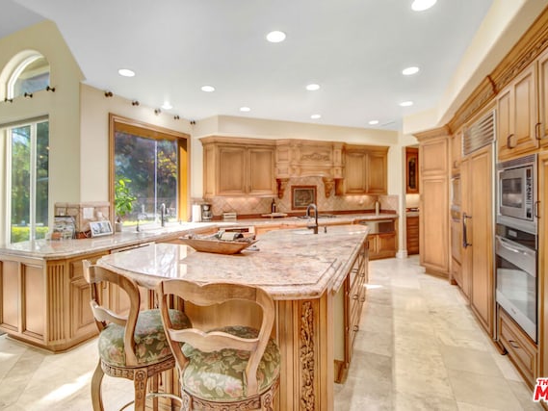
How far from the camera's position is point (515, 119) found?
219 cm

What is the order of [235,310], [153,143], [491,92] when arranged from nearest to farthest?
[235,310] → [491,92] → [153,143]

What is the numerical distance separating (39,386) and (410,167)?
674 centimetres

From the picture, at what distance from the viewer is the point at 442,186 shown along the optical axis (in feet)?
15.0

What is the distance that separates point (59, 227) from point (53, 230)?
70 mm

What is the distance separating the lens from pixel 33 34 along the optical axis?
11.7 ft

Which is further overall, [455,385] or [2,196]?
[2,196]

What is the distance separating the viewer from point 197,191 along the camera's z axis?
5.10m

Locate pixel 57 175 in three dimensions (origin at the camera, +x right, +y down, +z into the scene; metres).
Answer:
(-2.52, -0.35, 3.36)

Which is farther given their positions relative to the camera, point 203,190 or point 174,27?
point 203,190

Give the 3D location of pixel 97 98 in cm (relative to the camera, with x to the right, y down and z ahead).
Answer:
(-209, -127, 344)

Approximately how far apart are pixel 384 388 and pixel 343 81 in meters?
3.10

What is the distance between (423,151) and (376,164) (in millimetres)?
1375

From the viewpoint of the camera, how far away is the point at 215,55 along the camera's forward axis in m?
2.80

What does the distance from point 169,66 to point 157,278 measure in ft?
8.20

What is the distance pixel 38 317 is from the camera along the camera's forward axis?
2515 mm

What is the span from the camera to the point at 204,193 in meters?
5.12

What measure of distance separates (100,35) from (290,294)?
2.64 metres

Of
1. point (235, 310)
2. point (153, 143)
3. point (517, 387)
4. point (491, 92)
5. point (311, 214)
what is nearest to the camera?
point (235, 310)

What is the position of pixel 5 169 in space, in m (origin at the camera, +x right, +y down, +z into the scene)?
(-3.63, -0.48, 3.91)

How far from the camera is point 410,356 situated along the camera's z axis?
2444mm

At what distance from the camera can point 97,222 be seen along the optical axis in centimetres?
336
